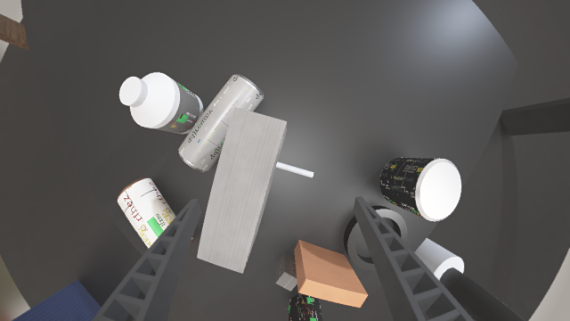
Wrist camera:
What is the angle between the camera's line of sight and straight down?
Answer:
1 deg
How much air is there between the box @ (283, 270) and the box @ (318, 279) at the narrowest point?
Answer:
0.4in
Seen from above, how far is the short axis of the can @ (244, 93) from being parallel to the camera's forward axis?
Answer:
53 deg
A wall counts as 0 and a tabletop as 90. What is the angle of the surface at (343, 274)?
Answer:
0 deg
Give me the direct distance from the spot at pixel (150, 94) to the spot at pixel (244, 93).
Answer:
4.5in
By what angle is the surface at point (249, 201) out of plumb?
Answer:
90 deg
